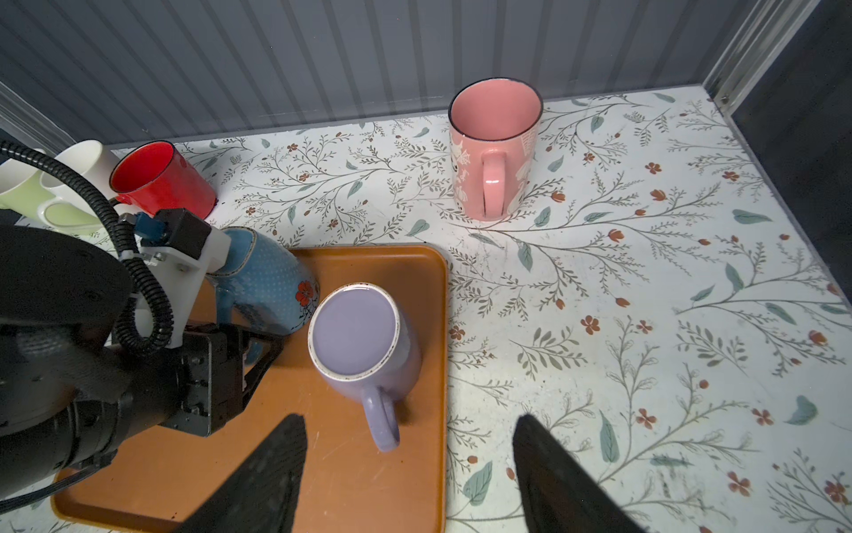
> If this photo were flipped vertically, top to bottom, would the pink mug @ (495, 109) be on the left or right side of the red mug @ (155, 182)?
right
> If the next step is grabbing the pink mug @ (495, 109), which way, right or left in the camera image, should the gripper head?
right
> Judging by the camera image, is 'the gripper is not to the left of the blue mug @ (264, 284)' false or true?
true
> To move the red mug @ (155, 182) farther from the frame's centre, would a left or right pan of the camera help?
right
